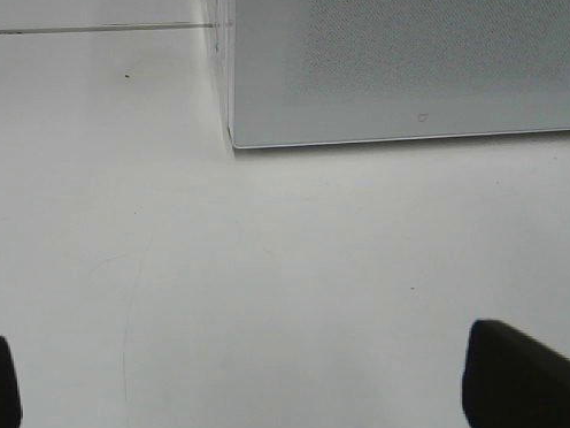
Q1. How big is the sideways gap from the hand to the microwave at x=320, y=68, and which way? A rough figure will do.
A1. right: 7 cm

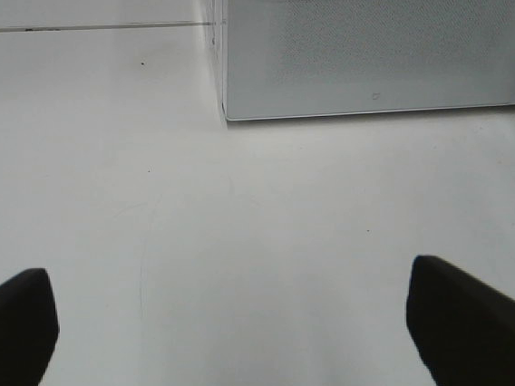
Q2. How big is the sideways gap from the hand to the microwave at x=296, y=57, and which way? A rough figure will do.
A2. right: 8 cm

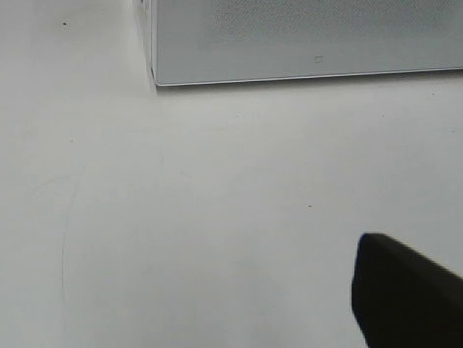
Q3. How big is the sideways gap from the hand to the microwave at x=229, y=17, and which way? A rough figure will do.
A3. right: 7 cm

